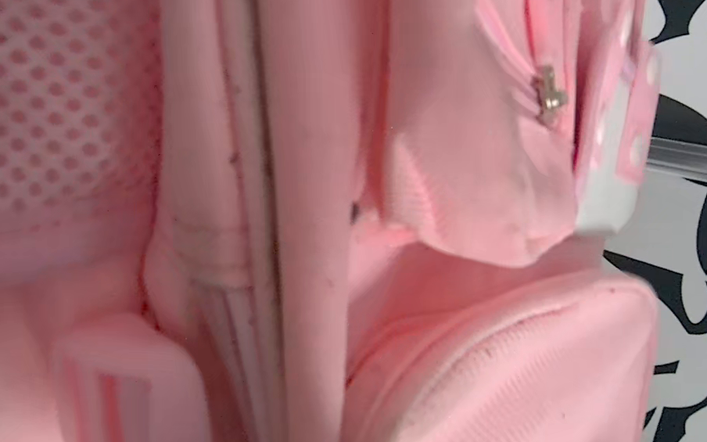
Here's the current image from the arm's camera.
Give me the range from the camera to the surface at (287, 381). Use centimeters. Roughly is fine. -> Approx. 7 cm.
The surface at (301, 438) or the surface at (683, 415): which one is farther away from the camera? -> The surface at (683, 415).
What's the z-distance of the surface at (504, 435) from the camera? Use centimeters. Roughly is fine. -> Approx. 12 cm.
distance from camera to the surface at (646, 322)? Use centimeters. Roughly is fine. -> Approx. 21 cm.
